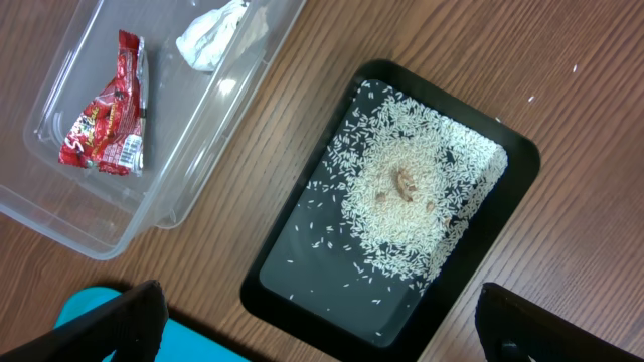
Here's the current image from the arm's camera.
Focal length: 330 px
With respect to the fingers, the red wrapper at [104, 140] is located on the left.
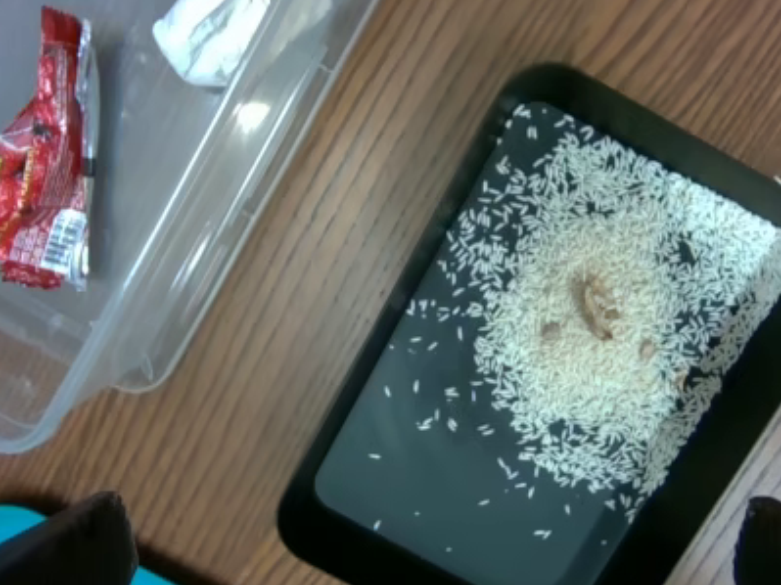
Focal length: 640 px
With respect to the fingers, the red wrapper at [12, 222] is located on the left.
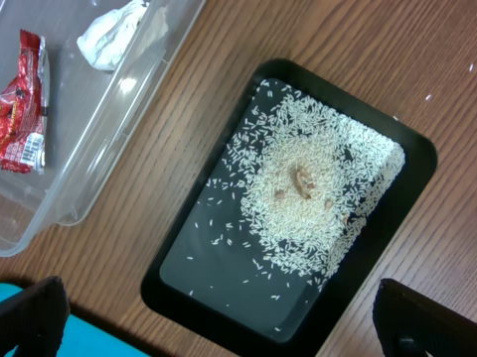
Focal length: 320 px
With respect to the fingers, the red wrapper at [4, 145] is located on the left.
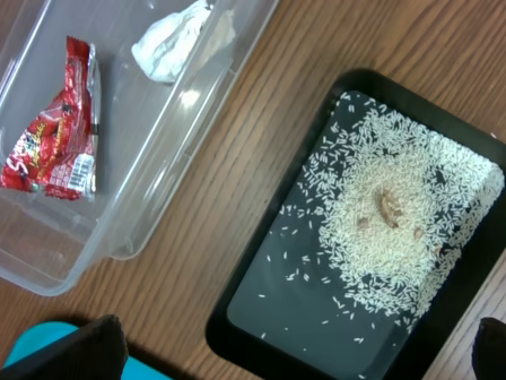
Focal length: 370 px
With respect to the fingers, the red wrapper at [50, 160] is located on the left.
